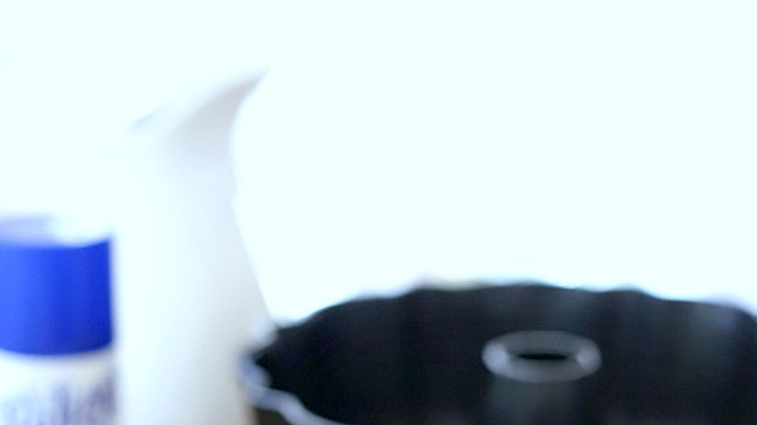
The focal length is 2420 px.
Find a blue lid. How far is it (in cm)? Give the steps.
Position in the image: (47, 287)
Edge pixels: (14, 218), (77, 352)
Apparent span = √((77 − 14)² + (352 − 218)²) = 148 px
True span ≈ 7.4 cm
Depth = focal length × true span ÷ apparent span = 2420 × 7.4 ÷ 148 = 121.0 cm
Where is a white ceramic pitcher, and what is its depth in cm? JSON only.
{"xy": [181, 287], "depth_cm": 130.5}
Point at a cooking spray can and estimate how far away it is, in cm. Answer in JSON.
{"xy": [46, 370], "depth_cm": 122.4}
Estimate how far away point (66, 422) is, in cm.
123.5
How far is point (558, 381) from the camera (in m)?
1.21
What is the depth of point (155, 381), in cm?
131.5
